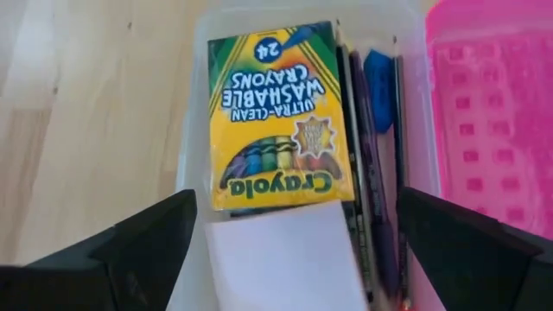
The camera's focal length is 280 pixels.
Input: Picture-wise, is the yellow-green crayon box at pixel (277, 121) up or down from the blue eraser? Format: JSON
Output: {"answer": "down"}
Input: The yellow-green crayon box at pixel (277, 121) is fixed in place; which horizontal direction should the blue eraser be shifted to reach it? Format: JSON
Output: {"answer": "left"}
Input: Would the fingertips move past the yellow-green crayon box at pixel (277, 121) with the gripper advancing 1.2 inches? Format: JSON
Output: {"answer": false}
Input: Would the gripper's fingertips pass the blue eraser on a forward move of 2.2 inches? Format: JSON
Output: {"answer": false}
